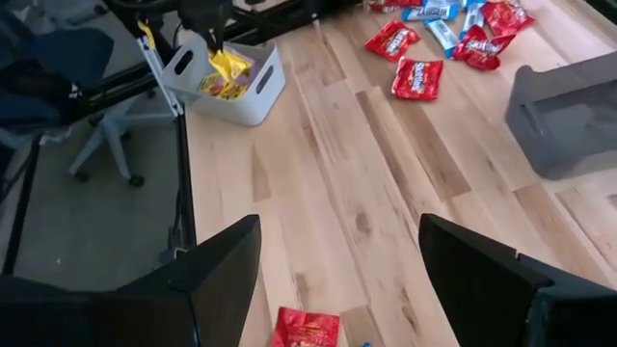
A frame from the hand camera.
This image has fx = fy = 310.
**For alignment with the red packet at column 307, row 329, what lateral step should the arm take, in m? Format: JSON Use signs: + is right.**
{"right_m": -0.020}

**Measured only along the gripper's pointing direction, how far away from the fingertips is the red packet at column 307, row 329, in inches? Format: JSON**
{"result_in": 7.9}

